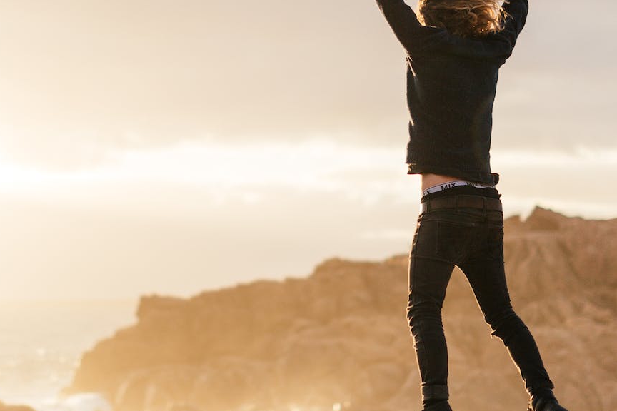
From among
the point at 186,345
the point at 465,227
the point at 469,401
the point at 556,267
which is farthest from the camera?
the point at 186,345

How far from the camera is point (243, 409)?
50.5 m

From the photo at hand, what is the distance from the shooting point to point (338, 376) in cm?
5044

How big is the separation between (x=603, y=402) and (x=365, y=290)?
18.1 m

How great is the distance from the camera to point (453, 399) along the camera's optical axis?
139 feet

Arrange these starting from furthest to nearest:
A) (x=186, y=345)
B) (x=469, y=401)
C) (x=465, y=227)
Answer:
(x=186, y=345) > (x=469, y=401) > (x=465, y=227)

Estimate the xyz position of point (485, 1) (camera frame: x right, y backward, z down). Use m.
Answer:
(0.95, -5.63, -1.11)

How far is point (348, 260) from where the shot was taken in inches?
2509

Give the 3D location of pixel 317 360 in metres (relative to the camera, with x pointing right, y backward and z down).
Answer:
(0.39, -52.37, 7.73)

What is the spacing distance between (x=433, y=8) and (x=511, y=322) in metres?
1.73

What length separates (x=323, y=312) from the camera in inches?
2373

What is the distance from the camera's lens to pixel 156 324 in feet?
221

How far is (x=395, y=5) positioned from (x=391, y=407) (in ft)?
138

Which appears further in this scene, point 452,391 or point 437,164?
point 452,391

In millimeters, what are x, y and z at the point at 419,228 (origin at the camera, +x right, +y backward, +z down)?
(573, -5483, 118)

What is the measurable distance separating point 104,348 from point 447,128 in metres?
67.1

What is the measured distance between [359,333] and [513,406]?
37.5 feet

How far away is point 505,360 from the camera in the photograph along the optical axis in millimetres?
47674

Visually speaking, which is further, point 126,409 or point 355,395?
point 126,409

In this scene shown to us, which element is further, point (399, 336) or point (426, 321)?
point (399, 336)

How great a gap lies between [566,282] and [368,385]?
11633mm

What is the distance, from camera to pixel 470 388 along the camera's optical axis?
4383 centimetres

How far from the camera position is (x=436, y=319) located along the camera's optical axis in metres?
5.49
